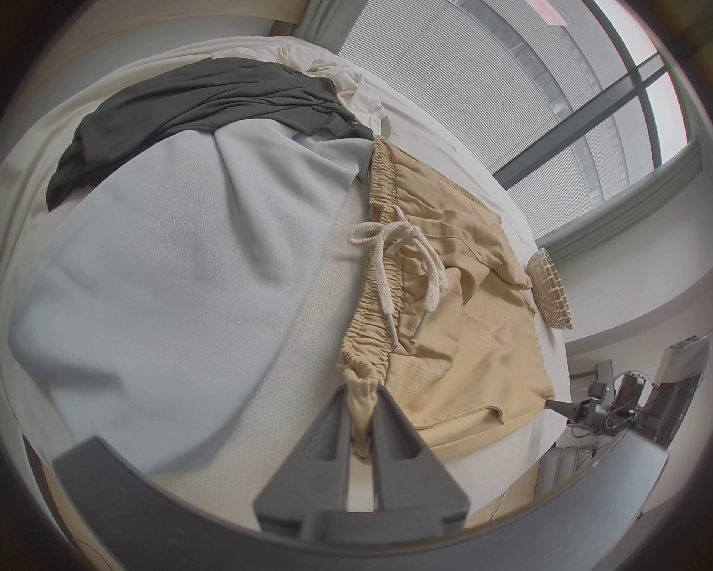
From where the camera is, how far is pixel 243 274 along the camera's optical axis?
0.350 feet

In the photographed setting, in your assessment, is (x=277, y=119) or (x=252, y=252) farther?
(x=277, y=119)

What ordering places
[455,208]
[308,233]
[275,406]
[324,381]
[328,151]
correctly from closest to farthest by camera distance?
1. [275,406]
2. [324,381]
3. [308,233]
4. [328,151]
5. [455,208]

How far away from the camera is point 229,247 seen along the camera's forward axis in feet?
0.343

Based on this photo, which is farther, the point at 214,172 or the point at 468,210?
the point at 468,210

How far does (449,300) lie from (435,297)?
38mm

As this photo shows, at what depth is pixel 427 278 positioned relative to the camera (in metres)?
0.138

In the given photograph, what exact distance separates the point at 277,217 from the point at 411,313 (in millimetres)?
113

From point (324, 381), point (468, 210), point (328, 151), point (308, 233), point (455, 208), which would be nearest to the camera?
point (324, 381)

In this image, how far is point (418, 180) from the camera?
0.645 ft

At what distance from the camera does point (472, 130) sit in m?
0.883

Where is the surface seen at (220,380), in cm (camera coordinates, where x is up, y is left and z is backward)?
(-4.3, 6.3, -7.2)

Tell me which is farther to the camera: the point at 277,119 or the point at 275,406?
the point at 277,119

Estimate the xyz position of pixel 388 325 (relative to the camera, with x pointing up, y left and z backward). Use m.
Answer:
(-0.025, -0.020, -0.118)

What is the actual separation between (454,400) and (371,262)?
0.150m

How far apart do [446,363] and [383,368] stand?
0.059m

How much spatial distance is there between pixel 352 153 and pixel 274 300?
16.9 centimetres

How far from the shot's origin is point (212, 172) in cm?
10.0

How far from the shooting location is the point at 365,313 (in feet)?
0.396

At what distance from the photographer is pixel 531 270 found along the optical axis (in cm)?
45.3

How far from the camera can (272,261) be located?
11.7 centimetres

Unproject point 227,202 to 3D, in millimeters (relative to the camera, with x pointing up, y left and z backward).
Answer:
(55, 85, -106)

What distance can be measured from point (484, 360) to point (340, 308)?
0.190 meters
